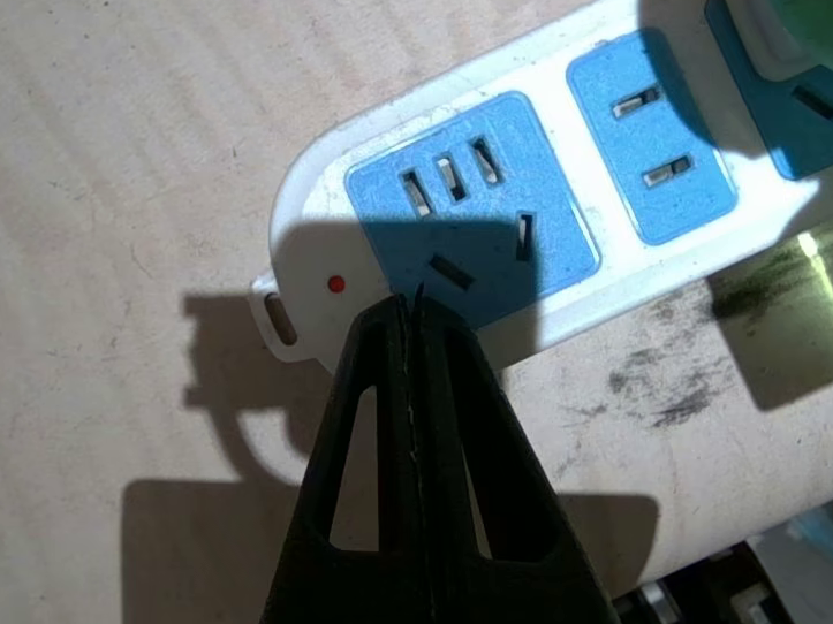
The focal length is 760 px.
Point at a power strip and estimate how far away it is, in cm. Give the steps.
Position in the image: (595, 165)
Edge pixels: (576, 11), (697, 278)
Apparent size = sqrt((697 - 576)**2 + (278 - 11)**2) = 293 px
True size ~ 5.1 cm
Depth = focal length * true size / apparent size = 760 * 5.1 / 293 = 13.2 cm
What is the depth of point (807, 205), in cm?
12.9
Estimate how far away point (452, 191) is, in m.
0.133
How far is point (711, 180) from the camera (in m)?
0.129
